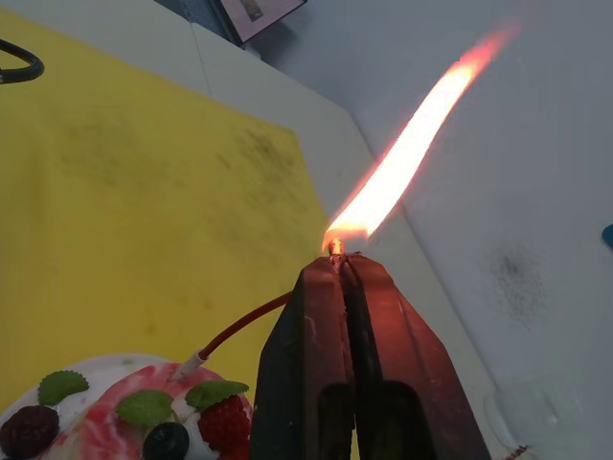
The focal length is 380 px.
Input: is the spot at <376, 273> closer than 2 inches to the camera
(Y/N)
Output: N
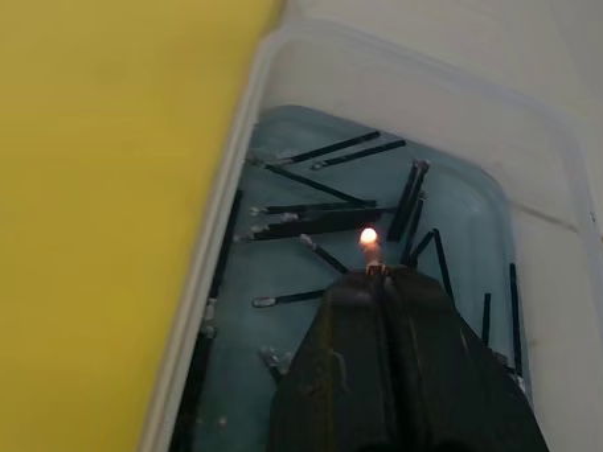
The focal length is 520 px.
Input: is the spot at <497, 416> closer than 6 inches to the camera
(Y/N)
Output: Y
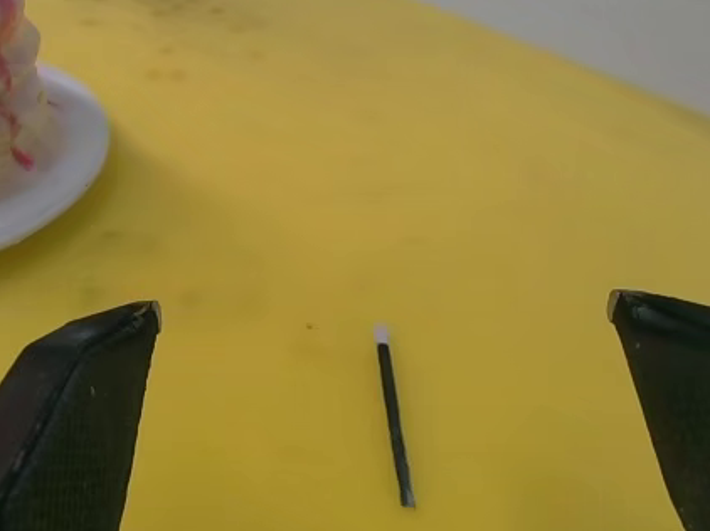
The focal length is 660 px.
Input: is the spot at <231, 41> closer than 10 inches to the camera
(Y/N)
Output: N
